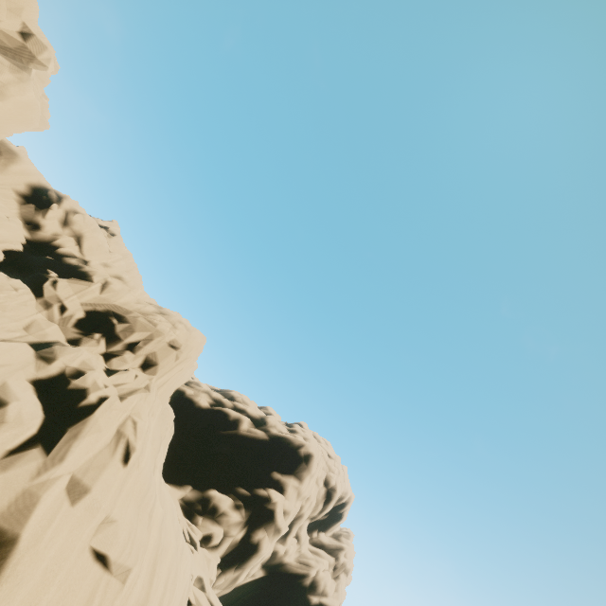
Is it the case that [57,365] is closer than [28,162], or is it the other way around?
[57,365]

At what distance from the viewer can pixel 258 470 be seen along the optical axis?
27.2 meters

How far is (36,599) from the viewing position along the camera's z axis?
283 inches

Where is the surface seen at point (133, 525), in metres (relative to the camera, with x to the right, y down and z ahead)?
(-5.68, 7.46, 10.13)

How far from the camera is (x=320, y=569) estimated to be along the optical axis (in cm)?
3044

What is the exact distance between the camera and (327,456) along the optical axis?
3541 cm

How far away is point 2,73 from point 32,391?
2299cm

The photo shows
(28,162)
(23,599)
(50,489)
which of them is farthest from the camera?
(28,162)

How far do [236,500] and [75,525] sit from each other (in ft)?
59.5

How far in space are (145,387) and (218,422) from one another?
1451 centimetres

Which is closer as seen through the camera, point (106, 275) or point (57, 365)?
point (57, 365)

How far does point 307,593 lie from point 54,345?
107ft

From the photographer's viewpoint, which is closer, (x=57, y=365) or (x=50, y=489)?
(x=50, y=489)

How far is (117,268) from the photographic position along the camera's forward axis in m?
24.6

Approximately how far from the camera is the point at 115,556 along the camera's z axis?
30.1ft

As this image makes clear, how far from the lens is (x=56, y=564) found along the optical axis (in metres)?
7.79

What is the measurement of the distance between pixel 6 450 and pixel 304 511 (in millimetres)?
28646

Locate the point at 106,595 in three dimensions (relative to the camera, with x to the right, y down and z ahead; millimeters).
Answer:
(-5714, 8496, 8812)

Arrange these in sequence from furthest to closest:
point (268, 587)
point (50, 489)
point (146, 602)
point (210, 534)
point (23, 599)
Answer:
point (268, 587) > point (210, 534) > point (146, 602) > point (50, 489) > point (23, 599)

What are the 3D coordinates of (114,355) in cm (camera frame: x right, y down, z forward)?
(-1053, 293, 1689)

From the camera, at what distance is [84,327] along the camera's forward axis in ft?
56.8

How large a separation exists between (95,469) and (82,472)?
400 millimetres

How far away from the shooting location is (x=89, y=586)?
8.48 meters
